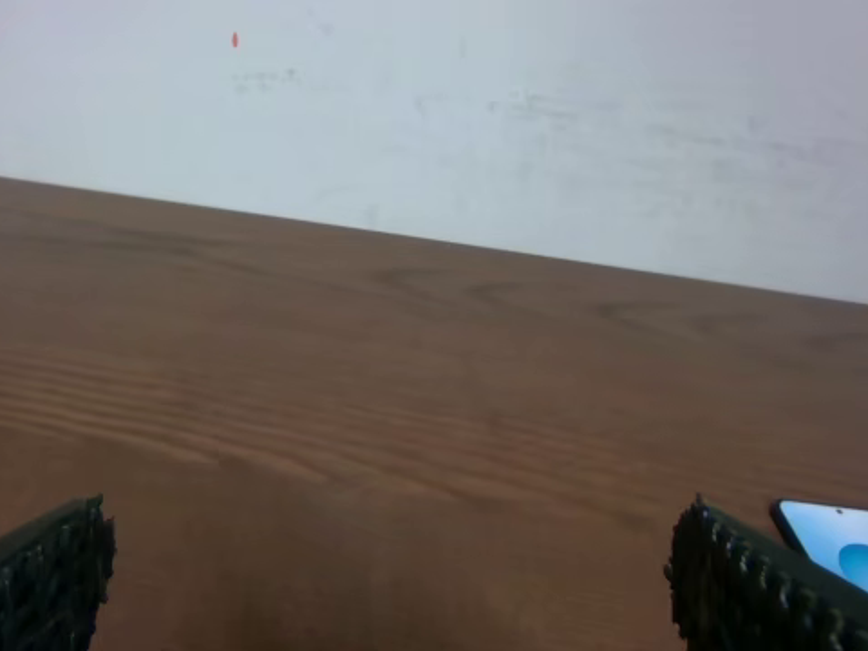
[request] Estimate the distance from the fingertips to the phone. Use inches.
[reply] 13.7 inches
